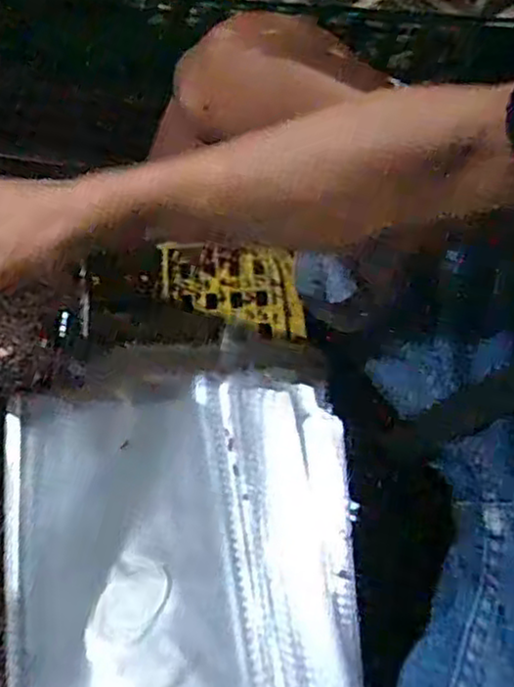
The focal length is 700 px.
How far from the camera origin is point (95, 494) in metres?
0.462

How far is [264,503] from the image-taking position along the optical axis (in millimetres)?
473

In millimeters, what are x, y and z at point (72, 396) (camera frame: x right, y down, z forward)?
(-125, 33, 479)

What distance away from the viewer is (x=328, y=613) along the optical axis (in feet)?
1.489

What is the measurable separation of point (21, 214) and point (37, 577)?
0.218m

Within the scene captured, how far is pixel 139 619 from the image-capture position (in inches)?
17.44

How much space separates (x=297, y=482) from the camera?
481mm

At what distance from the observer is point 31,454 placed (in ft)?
1.526

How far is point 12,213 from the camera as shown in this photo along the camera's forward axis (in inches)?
14.62

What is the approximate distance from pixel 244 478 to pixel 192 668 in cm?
10.4

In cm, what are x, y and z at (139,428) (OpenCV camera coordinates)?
(-7.9, 5.2, 47.7)

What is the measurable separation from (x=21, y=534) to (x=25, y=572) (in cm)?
2.0

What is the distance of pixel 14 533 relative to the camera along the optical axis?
0.454m

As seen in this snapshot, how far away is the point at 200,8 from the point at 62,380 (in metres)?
0.281

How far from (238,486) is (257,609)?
0.066 m

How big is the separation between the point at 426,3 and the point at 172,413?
32.3 centimetres

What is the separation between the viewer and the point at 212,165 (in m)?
0.361

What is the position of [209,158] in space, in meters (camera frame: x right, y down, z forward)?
(-0.025, -0.099, 0.360)
